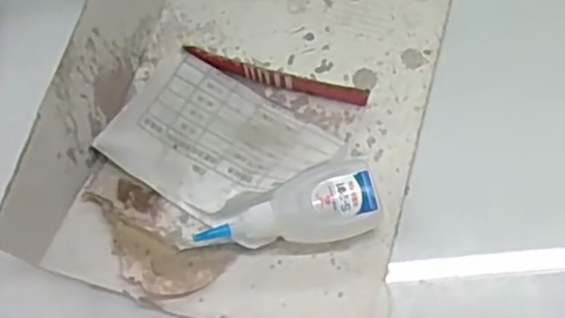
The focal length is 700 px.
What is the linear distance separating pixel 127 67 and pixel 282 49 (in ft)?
0.276

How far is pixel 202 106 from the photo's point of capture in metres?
0.369

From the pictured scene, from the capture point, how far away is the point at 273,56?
386 mm

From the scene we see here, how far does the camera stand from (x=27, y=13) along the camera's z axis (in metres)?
0.398

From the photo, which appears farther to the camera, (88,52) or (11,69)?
(11,69)

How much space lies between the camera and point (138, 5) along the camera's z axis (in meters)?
0.375

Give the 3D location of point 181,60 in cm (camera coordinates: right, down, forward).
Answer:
(-5.4, -5.3, 37.8)

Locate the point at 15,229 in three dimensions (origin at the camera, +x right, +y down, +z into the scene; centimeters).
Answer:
(-11.8, 3.1, 31.6)

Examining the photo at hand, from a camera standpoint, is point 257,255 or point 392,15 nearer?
point 257,255

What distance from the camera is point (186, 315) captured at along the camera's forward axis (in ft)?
1.096

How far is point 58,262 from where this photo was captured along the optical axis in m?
0.341

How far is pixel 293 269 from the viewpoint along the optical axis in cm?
34.2

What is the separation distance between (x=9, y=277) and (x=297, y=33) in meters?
0.195

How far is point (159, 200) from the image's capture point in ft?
1.151

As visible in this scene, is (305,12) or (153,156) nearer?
(153,156)

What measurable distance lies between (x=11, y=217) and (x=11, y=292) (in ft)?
0.151

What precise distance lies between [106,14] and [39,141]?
0.246 ft

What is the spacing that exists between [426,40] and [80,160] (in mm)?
197

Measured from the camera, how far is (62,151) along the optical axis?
338mm

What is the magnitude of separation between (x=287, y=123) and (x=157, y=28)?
0.306 feet

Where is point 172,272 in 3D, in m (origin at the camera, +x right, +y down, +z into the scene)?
(-0.053, 0.055, 0.340)
